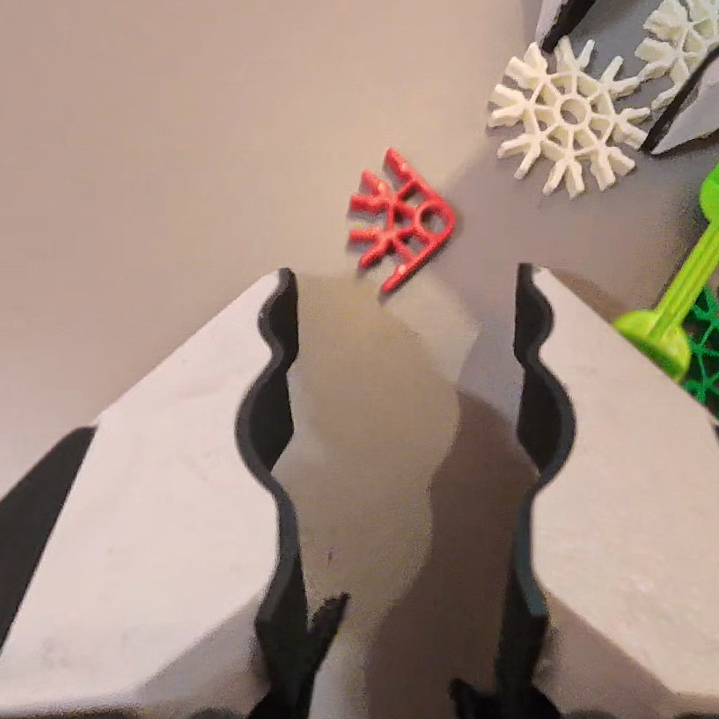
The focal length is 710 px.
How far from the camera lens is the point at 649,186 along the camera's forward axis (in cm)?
16.7

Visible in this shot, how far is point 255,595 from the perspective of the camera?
0.235 ft

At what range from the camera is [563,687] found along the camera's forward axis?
7.0 cm

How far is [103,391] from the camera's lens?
0.156 metres

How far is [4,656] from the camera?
0.068 meters

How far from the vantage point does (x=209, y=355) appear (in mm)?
108

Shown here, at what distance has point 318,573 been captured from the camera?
0.154m

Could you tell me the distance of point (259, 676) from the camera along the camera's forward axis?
0.241 ft

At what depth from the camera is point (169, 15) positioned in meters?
0.167
